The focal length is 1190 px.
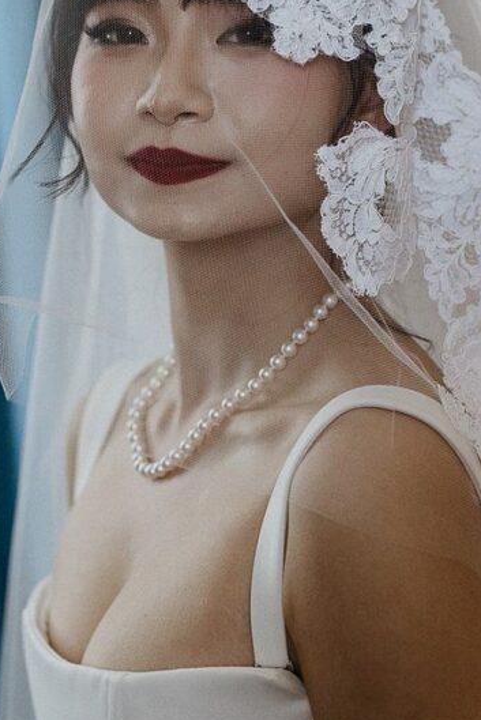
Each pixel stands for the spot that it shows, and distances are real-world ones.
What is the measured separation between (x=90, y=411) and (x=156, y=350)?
127 millimetres

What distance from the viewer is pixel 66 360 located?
46.0 inches

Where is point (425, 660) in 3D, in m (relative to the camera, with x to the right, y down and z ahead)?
(0.12, 0.19, 0.76)

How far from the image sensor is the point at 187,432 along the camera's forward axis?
95 cm

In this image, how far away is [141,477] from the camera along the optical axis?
3.27 feet

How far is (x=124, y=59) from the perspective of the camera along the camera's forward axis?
0.81 m

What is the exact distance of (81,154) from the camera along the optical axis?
89 cm

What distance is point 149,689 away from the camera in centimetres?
84

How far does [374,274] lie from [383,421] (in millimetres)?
98

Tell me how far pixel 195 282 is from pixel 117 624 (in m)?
0.26

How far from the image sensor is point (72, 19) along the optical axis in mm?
851

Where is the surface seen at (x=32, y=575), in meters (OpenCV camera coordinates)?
(-0.22, 0.23, 1.31)

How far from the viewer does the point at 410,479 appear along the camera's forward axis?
2.55ft

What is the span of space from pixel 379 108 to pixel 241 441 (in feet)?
0.87

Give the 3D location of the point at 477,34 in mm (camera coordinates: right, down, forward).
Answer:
(176, -242, 866)

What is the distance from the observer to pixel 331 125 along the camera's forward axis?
812mm

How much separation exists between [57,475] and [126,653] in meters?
0.41

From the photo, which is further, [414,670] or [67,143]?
[67,143]

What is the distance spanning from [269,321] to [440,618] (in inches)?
10.1
